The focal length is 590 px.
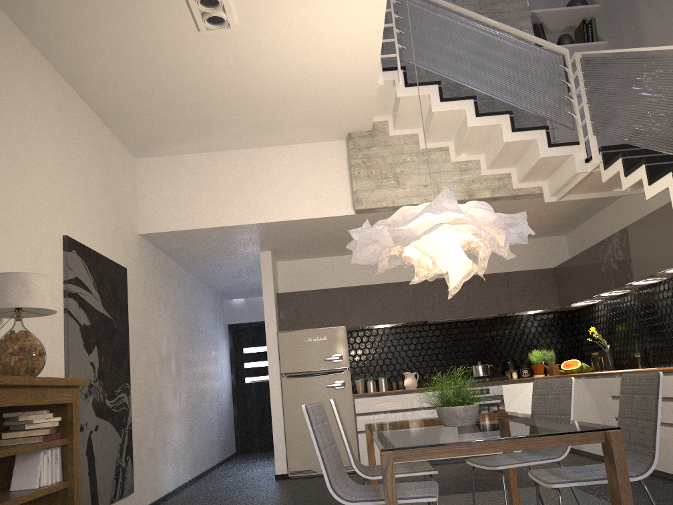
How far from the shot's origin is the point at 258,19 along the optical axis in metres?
4.21

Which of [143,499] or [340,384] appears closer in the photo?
[143,499]

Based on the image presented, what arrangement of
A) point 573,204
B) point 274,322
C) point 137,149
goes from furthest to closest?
point 274,322, point 573,204, point 137,149

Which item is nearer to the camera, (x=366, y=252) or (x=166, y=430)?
(x=366, y=252)

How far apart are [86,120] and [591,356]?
6.32 meters

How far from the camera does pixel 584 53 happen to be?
4.94 m

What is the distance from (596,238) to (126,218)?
532 cm

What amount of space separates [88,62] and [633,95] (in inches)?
157

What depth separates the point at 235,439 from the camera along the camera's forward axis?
33.3 ft

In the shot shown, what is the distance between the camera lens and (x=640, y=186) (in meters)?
5.89

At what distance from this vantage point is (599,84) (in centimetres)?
474

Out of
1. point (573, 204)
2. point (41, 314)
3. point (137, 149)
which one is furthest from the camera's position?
point (573, 204)

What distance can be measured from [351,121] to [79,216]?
2.69 metres

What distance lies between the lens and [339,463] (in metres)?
3.03

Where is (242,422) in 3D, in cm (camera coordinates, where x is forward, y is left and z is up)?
(1026, 165, -299)

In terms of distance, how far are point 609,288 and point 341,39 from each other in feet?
12.2

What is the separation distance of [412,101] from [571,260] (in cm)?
293

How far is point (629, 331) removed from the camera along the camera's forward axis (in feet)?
21.0

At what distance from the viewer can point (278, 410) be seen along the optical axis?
6.91 meters

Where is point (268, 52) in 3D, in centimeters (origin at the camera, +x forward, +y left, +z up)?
(461, 52, 152)

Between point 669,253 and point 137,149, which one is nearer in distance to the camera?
point 669,253

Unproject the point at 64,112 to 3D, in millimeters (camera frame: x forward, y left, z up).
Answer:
(4647, 2106, 1079)

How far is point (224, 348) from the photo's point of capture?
10.0m
